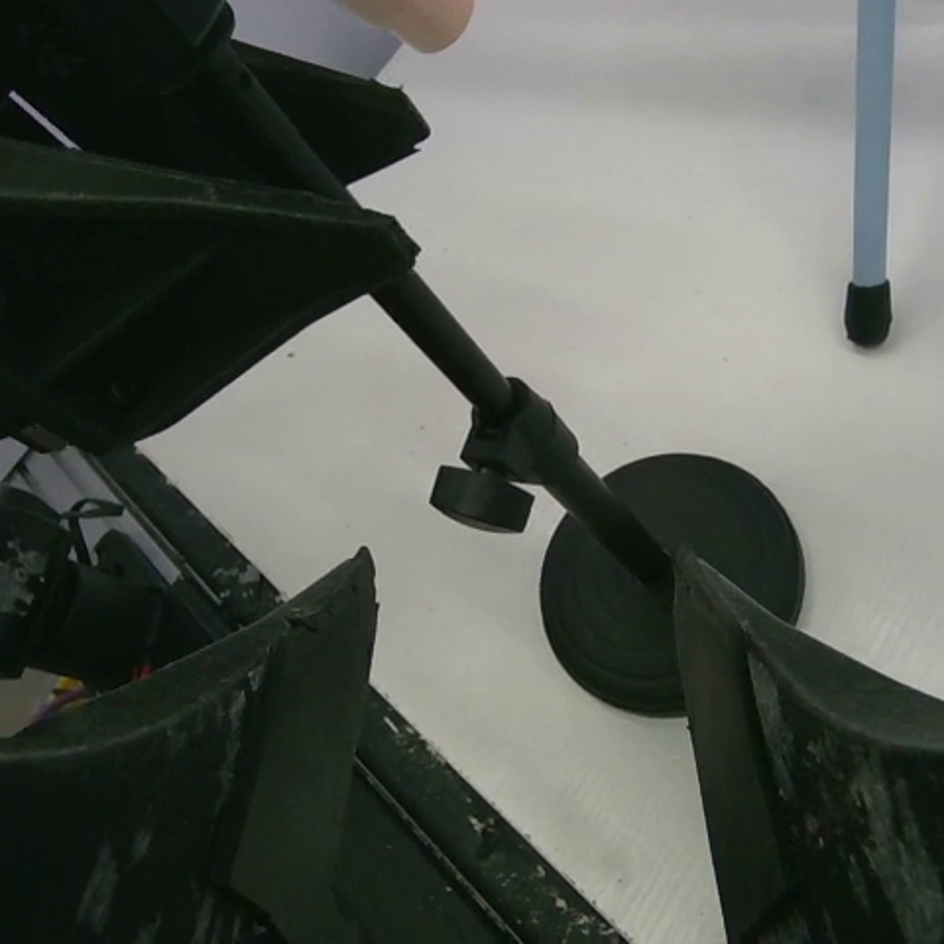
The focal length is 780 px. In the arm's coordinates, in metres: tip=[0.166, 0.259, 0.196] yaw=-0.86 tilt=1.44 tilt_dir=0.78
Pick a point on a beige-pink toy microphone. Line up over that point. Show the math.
Beige-pink toy microphone: pixel (421, 30)
Where the gripper would land: (764, 756)
Error right in the picture: about -0.014 m
Error up in the picture: about 0.149 m
Picture right, in the arm's axes = (cos(yaw), sin(yaw)) = (cos(-0.86), sin(-0.86)) = (0.652, -0.758)
Picture up, in the arm's axes = (-sin(yaw), cos(yaw)) = (0.758, 0.652)
Move = error right * picture right + error up * picture up = -0.014 * (0.652, -0.758) + 0.149 * (0.758, 0.652) = (0.104, 0.108) m
Target = tip + move = (0.166, 0.259) + (0.104, 0.108) = (0.270, 0.367) m
Distance to move = sqrt(0.104^2 + 0.108^2) = 0.150 m
Lined up to begin with (within 0.02 m)? 0.150 >= 0.02, so no
